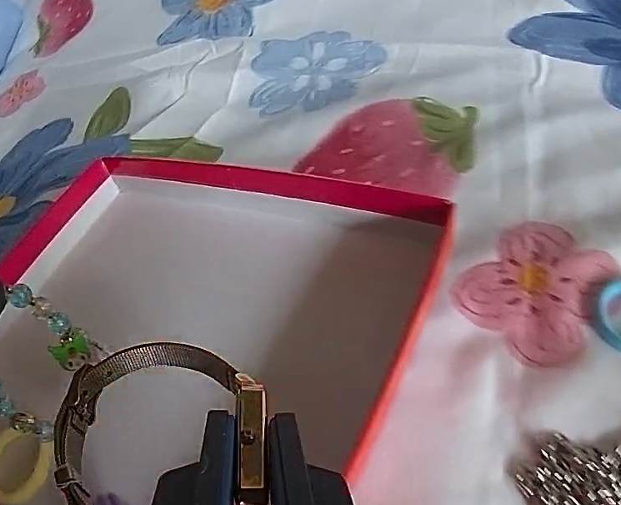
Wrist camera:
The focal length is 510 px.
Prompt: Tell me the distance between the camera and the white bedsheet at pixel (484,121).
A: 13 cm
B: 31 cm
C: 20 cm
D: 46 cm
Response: B

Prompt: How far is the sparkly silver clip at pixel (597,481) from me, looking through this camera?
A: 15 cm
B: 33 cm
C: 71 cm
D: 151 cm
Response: A

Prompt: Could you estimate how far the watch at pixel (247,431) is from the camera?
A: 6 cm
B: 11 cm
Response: B

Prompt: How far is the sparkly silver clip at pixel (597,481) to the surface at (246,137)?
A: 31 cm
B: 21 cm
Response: A

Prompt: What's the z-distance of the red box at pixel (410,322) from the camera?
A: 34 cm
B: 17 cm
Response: B

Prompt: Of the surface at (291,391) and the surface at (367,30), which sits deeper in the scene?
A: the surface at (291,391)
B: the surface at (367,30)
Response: B

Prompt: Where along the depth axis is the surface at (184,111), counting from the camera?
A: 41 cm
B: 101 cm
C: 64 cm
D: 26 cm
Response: A

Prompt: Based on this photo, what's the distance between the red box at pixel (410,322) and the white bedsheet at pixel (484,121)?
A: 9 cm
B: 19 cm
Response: B

